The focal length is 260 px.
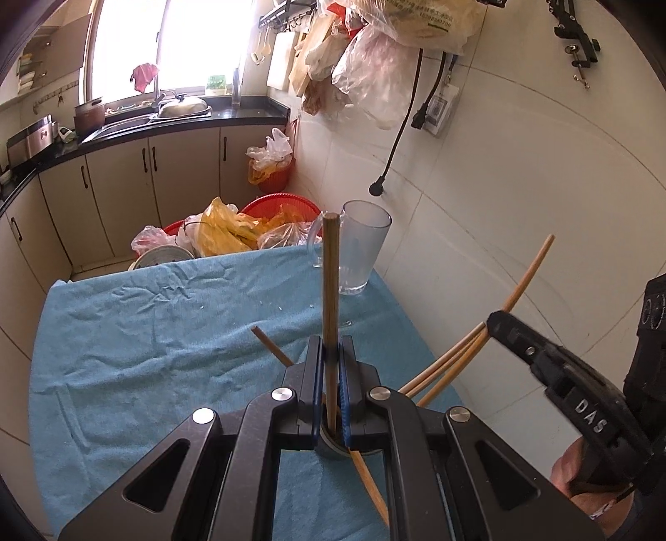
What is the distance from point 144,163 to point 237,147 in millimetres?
495

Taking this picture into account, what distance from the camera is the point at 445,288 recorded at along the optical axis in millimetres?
501

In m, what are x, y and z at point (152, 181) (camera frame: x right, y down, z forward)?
(-0.904, -0.485, 1.000)

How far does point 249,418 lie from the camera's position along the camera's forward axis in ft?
0.207

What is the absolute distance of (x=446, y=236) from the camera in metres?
0.474

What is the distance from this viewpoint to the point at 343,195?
31.15 inches

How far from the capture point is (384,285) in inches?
19.51

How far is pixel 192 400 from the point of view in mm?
267

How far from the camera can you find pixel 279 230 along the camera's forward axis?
79.1cm

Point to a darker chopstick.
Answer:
[330, 270]

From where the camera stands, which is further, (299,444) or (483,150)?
(483,150)

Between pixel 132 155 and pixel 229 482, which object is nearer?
pixel 229 482

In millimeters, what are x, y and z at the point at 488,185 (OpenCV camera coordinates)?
(272, -159, 363)

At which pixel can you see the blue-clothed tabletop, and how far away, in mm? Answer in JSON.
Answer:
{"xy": [146, 353], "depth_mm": 287}

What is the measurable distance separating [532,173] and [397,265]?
40.1 centimetres

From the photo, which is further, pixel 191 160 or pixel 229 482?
pixel 191 160

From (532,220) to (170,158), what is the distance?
137.7cm

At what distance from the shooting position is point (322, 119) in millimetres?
815

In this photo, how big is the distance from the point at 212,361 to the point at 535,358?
0.354 meters
